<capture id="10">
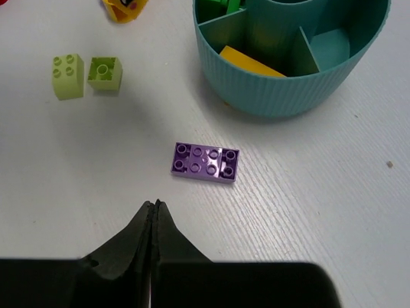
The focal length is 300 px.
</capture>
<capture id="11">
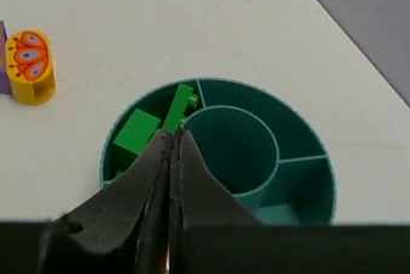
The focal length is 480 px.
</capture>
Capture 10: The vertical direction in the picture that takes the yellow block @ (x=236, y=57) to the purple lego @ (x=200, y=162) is down.
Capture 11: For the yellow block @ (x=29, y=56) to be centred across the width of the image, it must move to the right.
